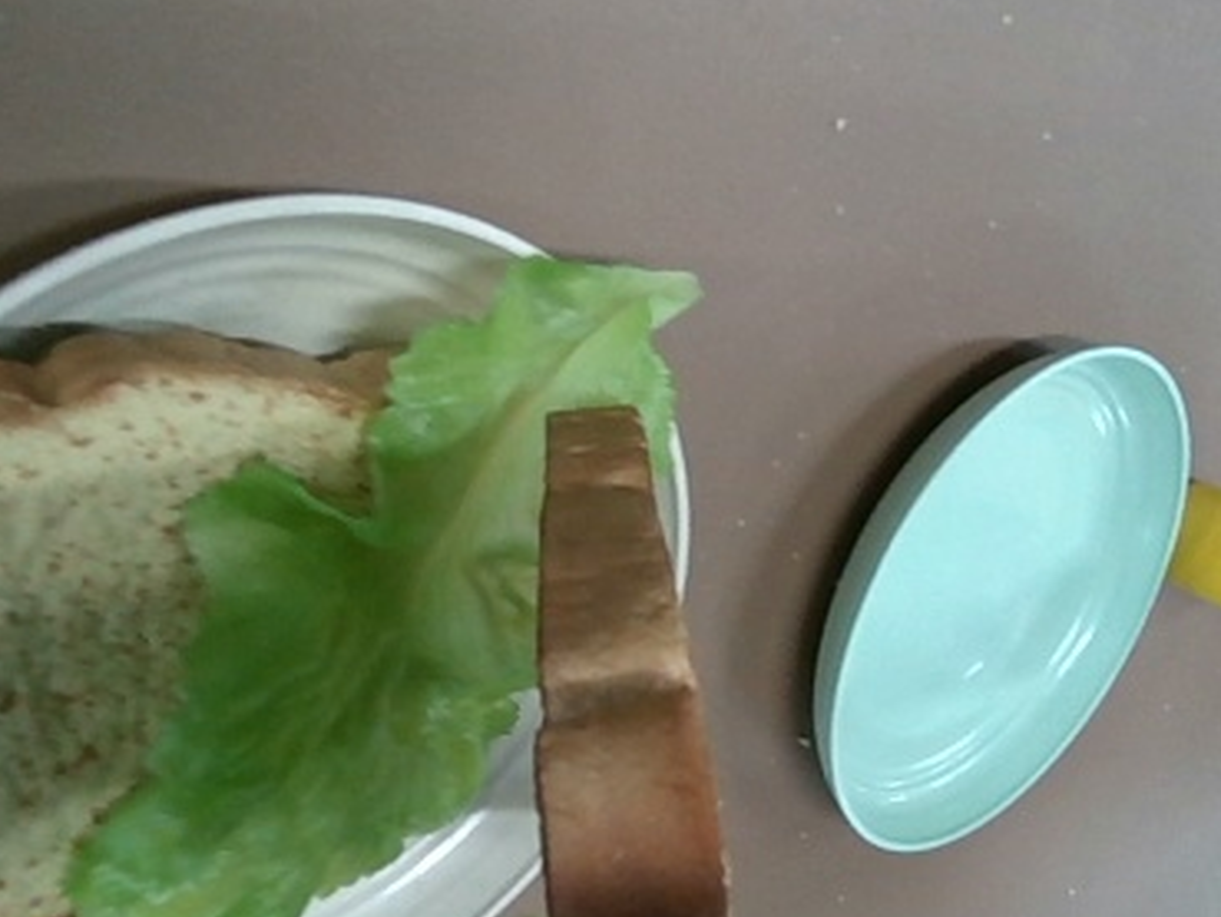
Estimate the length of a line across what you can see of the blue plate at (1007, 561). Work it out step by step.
Actual size ≈ 19.8 cm
Opposite edges: (871, 840), (1117, 349)
Size in the image = √((1117 - 871)² + (840 - 349)²) = 549 px
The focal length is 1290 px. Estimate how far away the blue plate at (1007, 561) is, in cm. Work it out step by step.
Distance = focal length × actual size / size in the image = 1290 × 19.8 / 549 = 46.5 cm
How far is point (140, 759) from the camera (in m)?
0.231
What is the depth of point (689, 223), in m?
0.323
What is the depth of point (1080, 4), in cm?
39.4
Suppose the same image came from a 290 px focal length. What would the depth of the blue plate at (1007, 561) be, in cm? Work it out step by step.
Distance = focal length × actual size / size in the image = 290 × 19.8 / 549 = 10.5 cm
